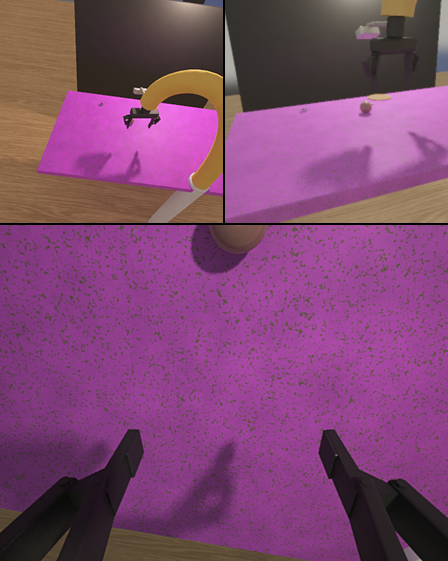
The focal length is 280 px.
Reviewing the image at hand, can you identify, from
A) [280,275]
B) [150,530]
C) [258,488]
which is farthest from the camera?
[150,530]

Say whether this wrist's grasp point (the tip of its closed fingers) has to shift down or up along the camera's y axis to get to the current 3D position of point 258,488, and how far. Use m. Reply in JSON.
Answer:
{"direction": "down", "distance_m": 0.080}

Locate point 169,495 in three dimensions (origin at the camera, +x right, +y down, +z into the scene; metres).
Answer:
(-0.065, 0.121, 0.326)

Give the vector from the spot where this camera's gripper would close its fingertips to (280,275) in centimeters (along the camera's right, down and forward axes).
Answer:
(4.1, -12.0, 5.2)

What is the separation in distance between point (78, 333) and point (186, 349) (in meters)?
0.096

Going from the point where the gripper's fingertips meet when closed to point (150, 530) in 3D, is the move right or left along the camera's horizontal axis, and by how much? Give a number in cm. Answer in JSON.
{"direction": "left", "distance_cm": 9.8}

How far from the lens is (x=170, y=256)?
0.213 meters

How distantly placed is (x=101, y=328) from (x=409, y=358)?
26.8 cm

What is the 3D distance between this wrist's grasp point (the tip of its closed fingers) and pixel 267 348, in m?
0.109

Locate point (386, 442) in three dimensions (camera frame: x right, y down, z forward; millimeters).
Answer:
(164, 50, 279)

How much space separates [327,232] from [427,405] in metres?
0.181

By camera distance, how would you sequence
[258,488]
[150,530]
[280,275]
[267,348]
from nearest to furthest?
1. [280,275]
2. [267,348]
3. [258,488]
4. [150,530]

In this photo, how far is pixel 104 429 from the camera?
28.8cm

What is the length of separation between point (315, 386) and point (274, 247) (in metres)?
0.123

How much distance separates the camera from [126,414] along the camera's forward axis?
27.8 centimetres

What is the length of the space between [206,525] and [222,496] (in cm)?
5.4

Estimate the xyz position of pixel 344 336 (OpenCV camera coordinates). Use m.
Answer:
(0.102, -0.048, 0.234)

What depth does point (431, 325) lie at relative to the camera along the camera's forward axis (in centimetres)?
22.7

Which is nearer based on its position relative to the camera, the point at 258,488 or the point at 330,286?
the point at 330,286

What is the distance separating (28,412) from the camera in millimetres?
283

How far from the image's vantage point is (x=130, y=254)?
21.4cm

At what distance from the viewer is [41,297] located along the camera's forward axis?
231 mm

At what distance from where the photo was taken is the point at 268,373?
0.827ft

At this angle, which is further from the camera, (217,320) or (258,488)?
(258,488)

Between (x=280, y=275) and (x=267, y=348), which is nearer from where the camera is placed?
(x=280, y=275)

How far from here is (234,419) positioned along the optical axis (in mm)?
276

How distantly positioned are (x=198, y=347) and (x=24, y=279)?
15.0 centimetres
